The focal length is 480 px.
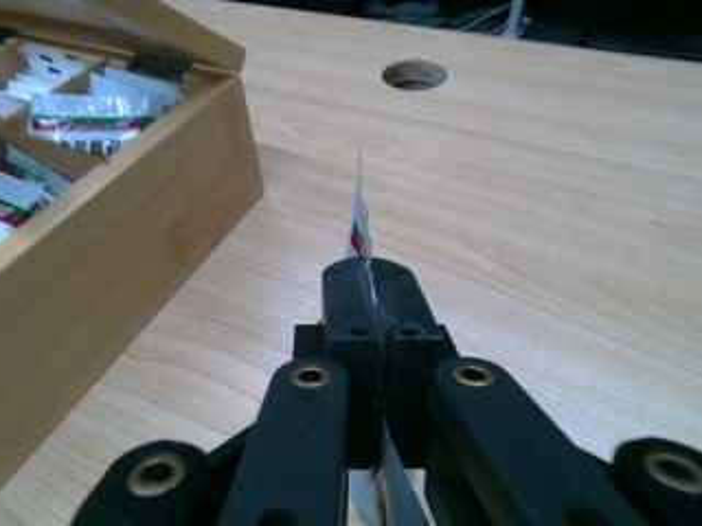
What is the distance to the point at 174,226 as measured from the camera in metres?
0.22

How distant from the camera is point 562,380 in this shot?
199mm

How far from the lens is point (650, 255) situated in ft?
0.79

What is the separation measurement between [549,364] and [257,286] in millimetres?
137

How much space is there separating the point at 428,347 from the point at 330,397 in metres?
0.02

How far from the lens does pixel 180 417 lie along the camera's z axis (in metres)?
0.19

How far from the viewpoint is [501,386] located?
69 millimetres

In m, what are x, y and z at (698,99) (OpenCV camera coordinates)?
(0.233, -0.110, 0.332)

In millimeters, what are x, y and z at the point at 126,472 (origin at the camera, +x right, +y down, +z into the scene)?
(-26, 24, 53)

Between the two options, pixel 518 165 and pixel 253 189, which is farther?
pixel 518 165

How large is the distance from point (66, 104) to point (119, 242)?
2.95 inches

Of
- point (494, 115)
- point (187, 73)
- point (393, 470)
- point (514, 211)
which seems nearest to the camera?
point (393, 470)

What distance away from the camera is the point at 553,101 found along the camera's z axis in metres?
0.34

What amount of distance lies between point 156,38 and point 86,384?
0.493 feet

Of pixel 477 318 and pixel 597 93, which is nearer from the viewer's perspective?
pixel 477 318

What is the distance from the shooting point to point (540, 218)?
261 millimetres

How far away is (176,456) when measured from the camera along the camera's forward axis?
0.06 m
